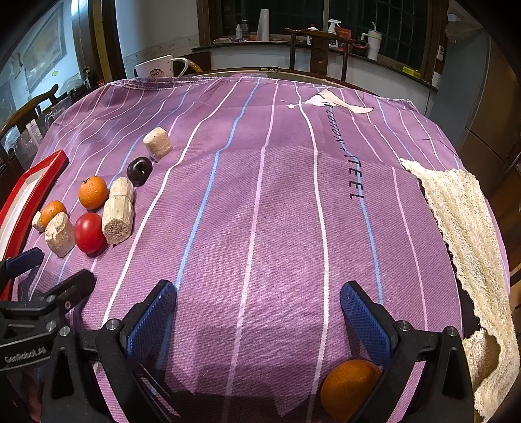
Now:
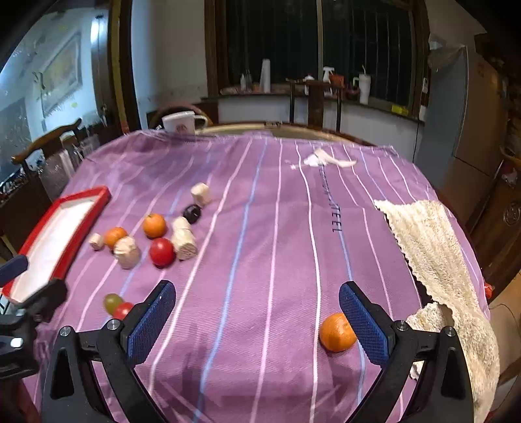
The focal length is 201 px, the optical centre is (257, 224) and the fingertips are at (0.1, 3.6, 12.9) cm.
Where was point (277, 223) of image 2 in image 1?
[262, 180]
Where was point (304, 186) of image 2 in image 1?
[307, 128]
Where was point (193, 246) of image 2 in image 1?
[124, 223]
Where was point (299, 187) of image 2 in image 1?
[299, 130]
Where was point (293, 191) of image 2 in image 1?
[289, 133]
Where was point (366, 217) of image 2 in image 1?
[397, 180]
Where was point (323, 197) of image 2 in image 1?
[334, 144]
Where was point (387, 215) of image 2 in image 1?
[422, 181]
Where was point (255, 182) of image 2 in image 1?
[237, 123]
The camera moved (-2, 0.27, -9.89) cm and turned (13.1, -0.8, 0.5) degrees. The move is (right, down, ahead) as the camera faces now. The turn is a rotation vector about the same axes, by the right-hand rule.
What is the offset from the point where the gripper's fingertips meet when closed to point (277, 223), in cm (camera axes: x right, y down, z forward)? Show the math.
In image 1: (262, 180)
Lens distortion: small
With the camera's turn undone = (262, 180) rotated by (-13.1, 0.8, -0.5) degrees = (264, 227)
Shift in x = 264 − 277 = -13 px
Pixels from centre = 264 − 257 = 7 px
Depth = (focal length × move right − pixels from centre × move ahead) ÷ shift = (201 × (-2) − 7 × (-9.89)) ÷ (-13) = (-402 − (-69.23)) ÷ (-13) = -332.77 ÷ (-13) = 25.6 cm
Right of the camera = (x − centre x) × depth ÷ focal length = (277 − 257) × 25.6 ÷ 201 = 2.5 cm
Down from the camera = (y − centre y) × depth ÷ focal length = (223 − 224) × 25.6 ÷ 201 = -0.1 cm
From the fingertips = (right, down, depth) − fingertips = (2.5, -0.1, 25.6) − (0.1, 3.6, 12.9) = (2.4, -3.7, 12.7) cm
Would the fingertips close on that exact spot? no
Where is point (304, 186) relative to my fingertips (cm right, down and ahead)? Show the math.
In image 1: (307, 128)
Lens distortion: too large to triangulate
Depth by eye ≈ 31.6 cm
Right of the camera ≈ 7.7 cm
Down from the camera ≈ -6.2 cm
From the fingertips = (right, down, depth) − fingertips = (7.7, -6.2, 31.6) − (0.1, 3.6, 12.9) = (7.6, -9.8, 18.7) cm
Would the fingertips close on that exact spot? no
